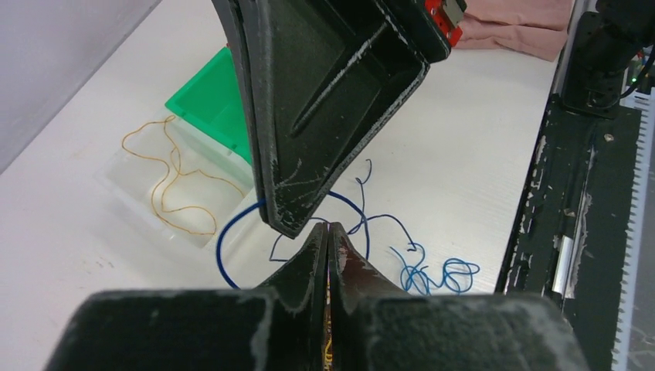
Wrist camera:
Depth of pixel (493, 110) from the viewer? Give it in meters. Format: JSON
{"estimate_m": 0.478}
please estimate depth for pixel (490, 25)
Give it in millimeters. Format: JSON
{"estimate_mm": 528}
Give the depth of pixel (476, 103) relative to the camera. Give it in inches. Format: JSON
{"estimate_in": 19.1}
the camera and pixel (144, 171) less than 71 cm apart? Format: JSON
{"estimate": true}
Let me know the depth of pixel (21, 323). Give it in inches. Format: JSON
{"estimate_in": 16.1}
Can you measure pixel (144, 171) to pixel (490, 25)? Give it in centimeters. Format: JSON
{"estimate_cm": 56.7}
